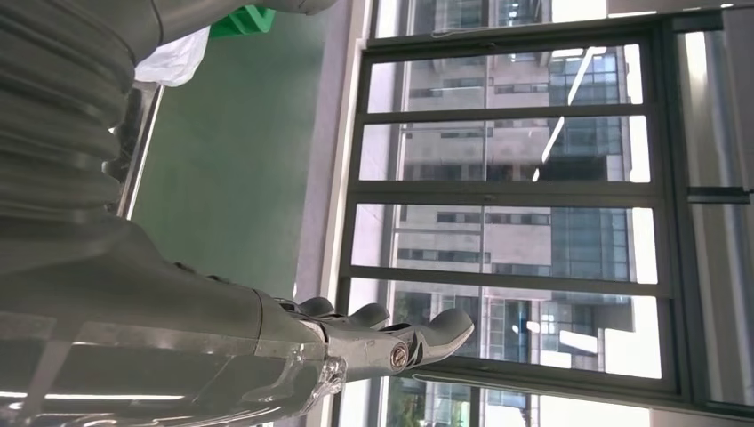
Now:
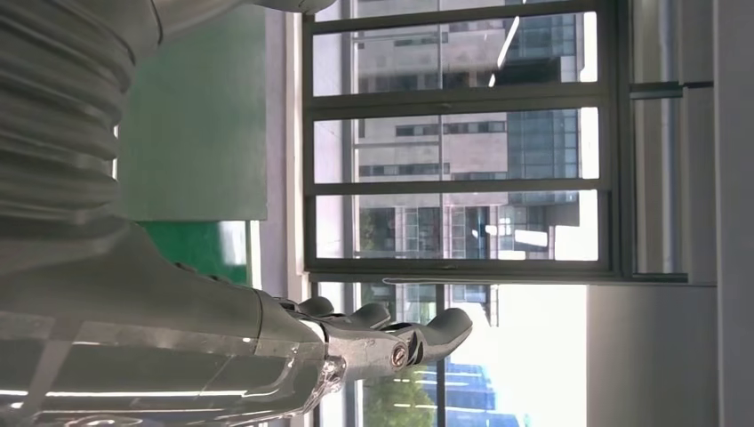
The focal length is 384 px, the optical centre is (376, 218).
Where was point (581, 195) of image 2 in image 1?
[635, 298]
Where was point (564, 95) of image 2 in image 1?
[613, 194]
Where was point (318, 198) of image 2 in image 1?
[353, 280]
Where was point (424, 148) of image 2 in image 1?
[465, 236]
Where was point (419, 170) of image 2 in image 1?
[459, 257]
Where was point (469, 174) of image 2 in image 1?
[511, 266]
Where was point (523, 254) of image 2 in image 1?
[568, 358]
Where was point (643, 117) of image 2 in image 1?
[703, 222]
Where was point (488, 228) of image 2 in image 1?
[530, 324]
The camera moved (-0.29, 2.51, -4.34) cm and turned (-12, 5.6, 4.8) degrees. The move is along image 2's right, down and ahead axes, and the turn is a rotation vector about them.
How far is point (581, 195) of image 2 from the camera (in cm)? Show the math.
Match in image 1: (635, 298)
Lens distortion: small
Corrected for the turn = (635, 298) rotated by (12, -5.6, -4.8) degrees = (582, 196)
Shift in x = 582 - 581 = 1 px, too small to triangulate
Depth by eye ≈ 252.0 cm
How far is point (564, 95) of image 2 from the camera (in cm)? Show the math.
Match in image 1: (613, 194)
Lens distortion: small
Corrected for the turn = (613, 194) rotated by (12, -5.6, -4.8) degrees = (566, 96)
Shift in x = 566 - 564 = 2 px, too small to triangulate
Depth by eye ≈ 255.4 cm
